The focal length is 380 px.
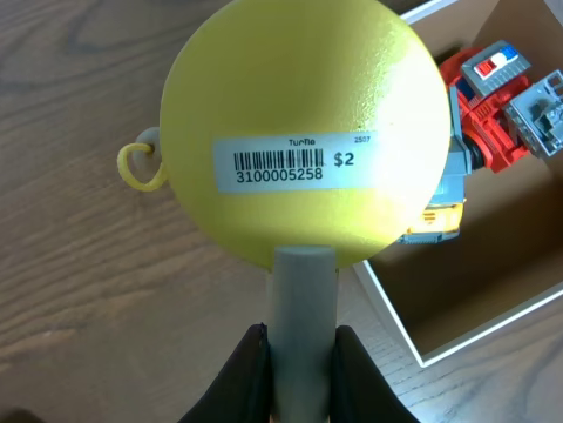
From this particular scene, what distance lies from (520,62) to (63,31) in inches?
15.63

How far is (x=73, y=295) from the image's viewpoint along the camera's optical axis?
328 millimetres

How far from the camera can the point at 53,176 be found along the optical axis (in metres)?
0.35

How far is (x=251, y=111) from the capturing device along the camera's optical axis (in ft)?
0.24

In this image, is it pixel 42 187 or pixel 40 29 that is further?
pixel 40 29

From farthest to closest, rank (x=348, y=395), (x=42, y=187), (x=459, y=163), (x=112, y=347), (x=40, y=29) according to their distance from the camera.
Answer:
(x=40, y=29) → (x=42, y=187) → (x=112, y=347) → (x=459, y=163) → (x=348, y=395)

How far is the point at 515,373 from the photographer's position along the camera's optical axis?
28.3 centimetres

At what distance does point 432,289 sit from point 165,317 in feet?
0.71

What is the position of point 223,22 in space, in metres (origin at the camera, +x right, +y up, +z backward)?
(-0.011, 0.037, -0.074)

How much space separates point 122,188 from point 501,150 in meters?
0.30

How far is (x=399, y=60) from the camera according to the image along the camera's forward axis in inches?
2.89

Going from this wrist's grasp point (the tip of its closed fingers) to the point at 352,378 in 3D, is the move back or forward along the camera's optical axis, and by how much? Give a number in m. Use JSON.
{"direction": "back", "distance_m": 0.029}

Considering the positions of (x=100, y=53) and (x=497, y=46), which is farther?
(x=100, y=53)

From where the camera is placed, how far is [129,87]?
1.167 ft

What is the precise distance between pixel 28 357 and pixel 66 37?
0.962 ft

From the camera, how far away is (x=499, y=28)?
0.27m

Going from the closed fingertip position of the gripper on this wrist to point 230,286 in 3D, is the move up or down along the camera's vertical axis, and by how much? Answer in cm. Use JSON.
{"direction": "down", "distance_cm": 2.8}

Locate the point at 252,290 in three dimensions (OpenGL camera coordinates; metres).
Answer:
(-0.023, -0.065, -0.314)

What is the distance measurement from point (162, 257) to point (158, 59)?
18.3 cm

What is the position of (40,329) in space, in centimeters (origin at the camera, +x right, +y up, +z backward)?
(-20.3, -9.9, -32.6)

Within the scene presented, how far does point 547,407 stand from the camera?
277 millimetres

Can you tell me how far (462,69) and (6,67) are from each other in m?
0.41

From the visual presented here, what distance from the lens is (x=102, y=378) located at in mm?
315

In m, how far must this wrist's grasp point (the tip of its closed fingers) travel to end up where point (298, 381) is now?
0.02

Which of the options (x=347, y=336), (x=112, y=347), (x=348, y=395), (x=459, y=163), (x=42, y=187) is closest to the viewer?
(x=348, y=395)

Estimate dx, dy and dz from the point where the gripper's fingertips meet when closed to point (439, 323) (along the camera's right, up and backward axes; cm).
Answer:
(10.5, -4.3, -16.0)

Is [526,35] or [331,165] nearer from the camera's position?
[331,165]
